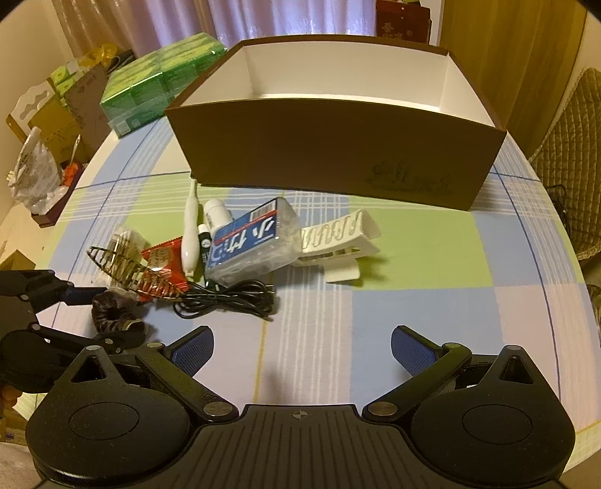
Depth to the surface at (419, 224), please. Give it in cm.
Roughly 27.7 cm.
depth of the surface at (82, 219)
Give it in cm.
Roughly 34.3 cm.
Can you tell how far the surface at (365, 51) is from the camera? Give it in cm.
Roughly 33.8 cm.
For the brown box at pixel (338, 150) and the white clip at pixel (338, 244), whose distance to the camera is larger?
The brown box.
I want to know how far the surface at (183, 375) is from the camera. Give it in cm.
Roughly 7.0 cm.
